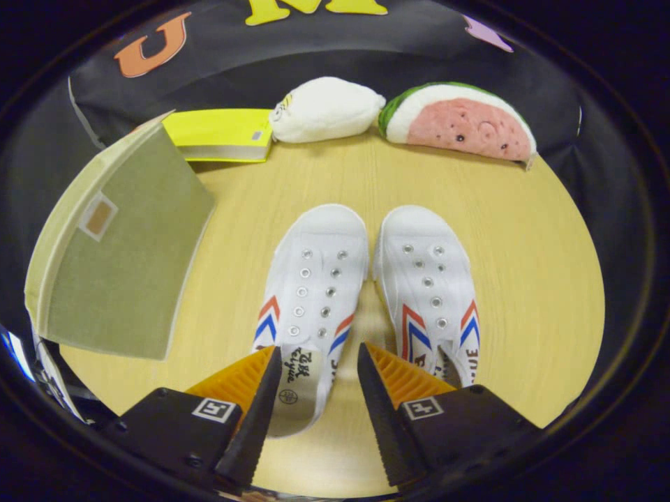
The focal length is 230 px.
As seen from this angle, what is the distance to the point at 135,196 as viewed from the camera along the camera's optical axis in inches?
5.78

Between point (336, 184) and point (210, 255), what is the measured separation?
200mm

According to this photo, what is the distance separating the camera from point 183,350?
179mm

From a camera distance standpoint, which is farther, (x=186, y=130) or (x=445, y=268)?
(x=186, y=130)

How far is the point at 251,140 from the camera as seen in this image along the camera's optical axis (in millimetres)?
314

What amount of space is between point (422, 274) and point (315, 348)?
106mm

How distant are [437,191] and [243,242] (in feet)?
0.878

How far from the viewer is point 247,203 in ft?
0.978

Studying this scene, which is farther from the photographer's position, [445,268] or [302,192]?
[302,192]

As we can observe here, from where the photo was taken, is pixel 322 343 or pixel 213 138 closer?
pixel 322 343

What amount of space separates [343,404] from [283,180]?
335 millimetres

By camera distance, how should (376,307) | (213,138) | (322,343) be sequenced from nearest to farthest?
(322,343)
(376,307)
(213,138)

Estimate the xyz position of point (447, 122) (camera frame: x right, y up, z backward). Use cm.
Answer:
(17.0, 21.9, -24.8)

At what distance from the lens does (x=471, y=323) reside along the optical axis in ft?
0.470

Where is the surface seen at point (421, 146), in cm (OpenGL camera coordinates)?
(15.4, 20.7, -33.0)

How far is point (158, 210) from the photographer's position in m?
0.185

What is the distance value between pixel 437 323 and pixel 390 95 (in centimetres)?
60.3

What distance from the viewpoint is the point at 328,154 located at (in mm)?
345

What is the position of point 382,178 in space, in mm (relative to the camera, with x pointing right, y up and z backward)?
(69, 118, -301)

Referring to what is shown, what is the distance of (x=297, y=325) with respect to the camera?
0.525ft

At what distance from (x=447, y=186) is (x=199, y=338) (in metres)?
0.382

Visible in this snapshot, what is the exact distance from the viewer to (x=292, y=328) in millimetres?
159

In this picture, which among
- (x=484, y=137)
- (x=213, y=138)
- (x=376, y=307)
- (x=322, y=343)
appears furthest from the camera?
(x=213, y=138)
